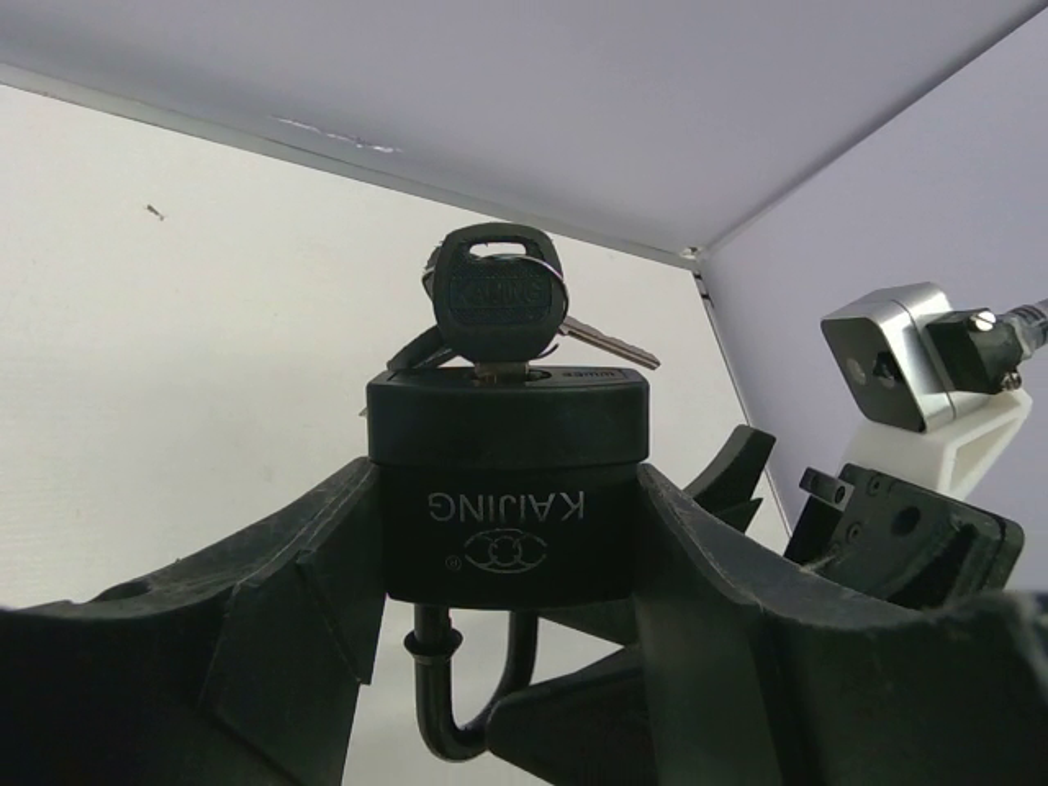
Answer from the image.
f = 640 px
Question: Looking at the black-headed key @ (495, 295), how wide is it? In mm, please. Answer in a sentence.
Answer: The width across the black-headed key @ (495, 295) works out to 27 millimeters.

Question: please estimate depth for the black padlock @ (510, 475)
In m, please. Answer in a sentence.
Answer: The black padlock @ (510, 475) has a depth from the camera of 0.123 meters.

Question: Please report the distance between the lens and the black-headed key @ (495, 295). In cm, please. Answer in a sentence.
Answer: The black-headed key @ (495, 295) sits 13.1 centimeters from the camera.

